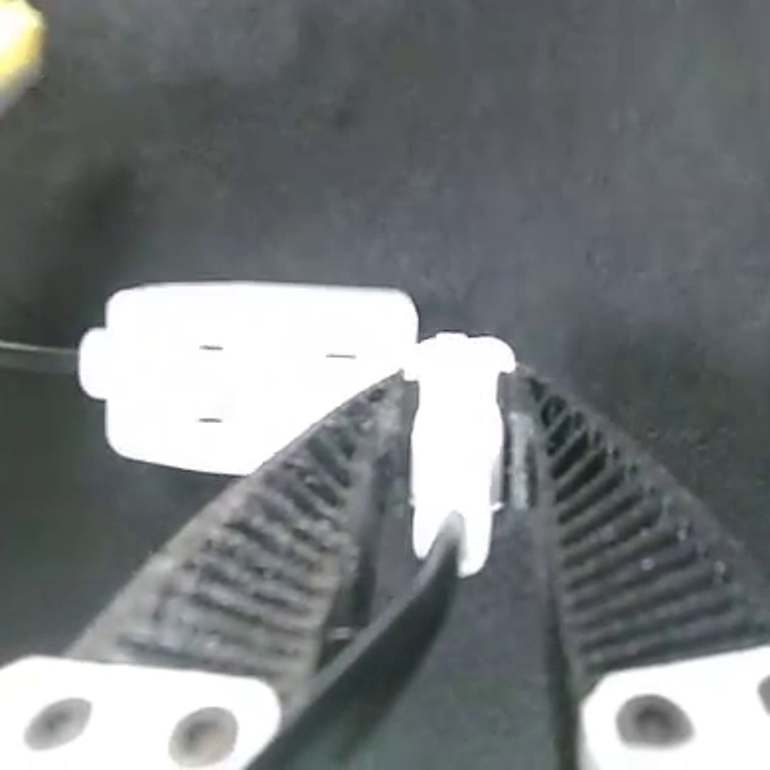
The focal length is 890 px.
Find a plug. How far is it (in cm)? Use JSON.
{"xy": [457, 425], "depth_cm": 12.2}
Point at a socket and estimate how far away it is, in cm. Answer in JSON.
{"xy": [249, 372], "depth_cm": 14.4}
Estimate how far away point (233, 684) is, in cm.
7.6
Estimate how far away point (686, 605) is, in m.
0.087
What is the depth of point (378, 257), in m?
0.160
